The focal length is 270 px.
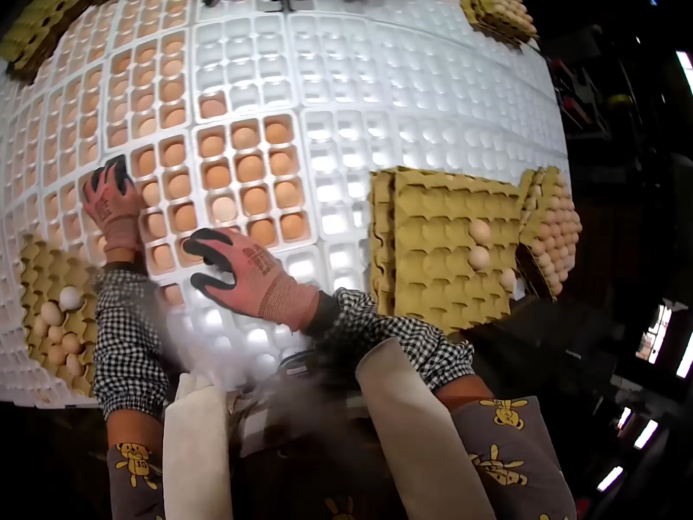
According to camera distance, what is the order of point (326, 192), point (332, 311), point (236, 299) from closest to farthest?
point (236, 299) < point (332, 311) < point (326, 192)

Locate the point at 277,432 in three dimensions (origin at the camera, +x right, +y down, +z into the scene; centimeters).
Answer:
(-5.9, 15.0, 19.0)

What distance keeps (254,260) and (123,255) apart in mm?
230

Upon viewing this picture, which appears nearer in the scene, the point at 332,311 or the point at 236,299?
the point at 236,299

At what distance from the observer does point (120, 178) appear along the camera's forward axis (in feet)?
0.937

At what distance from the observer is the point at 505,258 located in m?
0.468

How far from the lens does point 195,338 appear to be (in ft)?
1.332

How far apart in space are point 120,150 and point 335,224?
0.433 meters

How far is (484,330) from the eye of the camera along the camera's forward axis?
183.0 cm

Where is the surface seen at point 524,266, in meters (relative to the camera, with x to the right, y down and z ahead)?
(0.484, 0.017, 0.607)

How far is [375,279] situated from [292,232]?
0.171 m

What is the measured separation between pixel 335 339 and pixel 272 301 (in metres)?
0.077

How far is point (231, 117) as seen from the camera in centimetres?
36.2

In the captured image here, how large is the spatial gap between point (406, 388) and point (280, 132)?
1.454 ft

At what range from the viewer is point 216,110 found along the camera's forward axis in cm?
35.5

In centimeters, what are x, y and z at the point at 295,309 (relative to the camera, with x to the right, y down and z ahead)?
(-5.5, 5.3, 28.0)

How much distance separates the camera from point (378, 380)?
0.640 feet

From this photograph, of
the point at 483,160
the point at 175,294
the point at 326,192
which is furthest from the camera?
the point at 483,160

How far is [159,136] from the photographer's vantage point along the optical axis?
1.059ft

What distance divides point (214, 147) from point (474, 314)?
56.4 cm

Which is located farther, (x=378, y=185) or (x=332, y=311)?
(x=378, y=185)

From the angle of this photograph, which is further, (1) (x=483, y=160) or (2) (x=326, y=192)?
(1) (x=483, y=160)

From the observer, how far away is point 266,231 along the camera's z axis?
1.467ft
